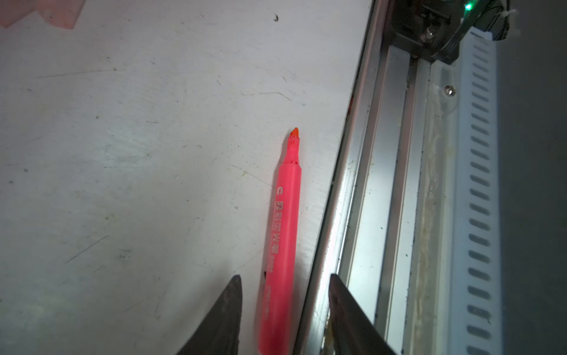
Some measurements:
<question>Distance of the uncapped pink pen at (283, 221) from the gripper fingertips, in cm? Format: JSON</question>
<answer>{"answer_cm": 3.0}</answer>
